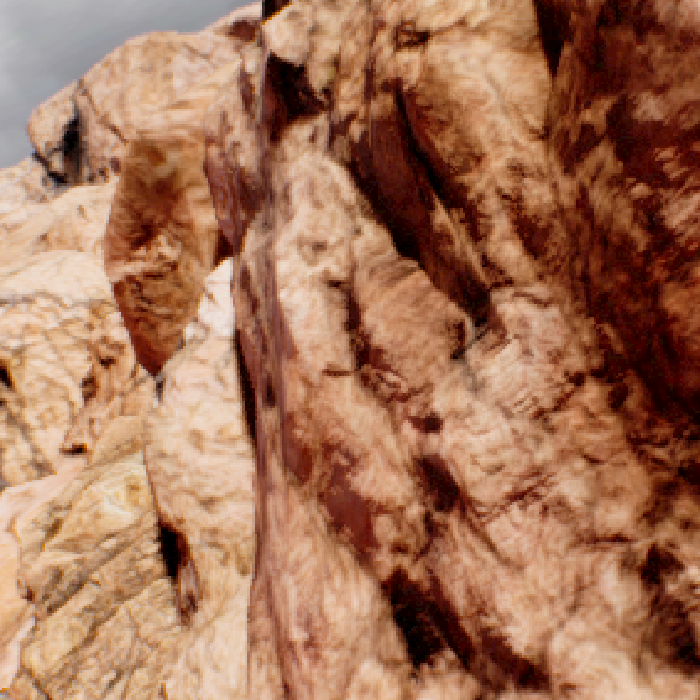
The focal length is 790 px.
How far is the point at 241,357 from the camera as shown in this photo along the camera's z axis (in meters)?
7.32

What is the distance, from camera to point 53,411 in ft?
147

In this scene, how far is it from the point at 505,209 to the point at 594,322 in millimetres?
753

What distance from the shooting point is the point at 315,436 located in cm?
427

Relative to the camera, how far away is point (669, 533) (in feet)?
8.72

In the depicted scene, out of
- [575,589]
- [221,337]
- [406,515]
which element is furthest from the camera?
[221,337]

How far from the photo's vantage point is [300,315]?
14.4 ft

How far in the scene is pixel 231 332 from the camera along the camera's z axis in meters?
7.52

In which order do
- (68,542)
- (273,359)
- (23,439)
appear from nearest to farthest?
1. (273,359)
2. (68,542)
3. (23,439)

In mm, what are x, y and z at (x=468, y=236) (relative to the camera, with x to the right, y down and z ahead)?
(536, -507, 3449)

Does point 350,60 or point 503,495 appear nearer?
point 503,495

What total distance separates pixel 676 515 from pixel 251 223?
181 inches

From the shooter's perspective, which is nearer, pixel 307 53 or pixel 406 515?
pixel 406 515

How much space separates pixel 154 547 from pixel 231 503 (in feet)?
5.91

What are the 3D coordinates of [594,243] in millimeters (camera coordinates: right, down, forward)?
(881, -382, 2712)

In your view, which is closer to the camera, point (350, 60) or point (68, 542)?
point (350, 60)

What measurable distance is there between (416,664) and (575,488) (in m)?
1.25

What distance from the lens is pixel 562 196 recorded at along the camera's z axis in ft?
9.46

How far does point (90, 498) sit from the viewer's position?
346 inches

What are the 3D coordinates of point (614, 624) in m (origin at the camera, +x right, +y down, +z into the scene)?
(0.98, 1.00, 2.83)

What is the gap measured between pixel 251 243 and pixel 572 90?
367 centimetres

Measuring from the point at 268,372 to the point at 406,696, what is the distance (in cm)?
244

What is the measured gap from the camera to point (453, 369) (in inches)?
137
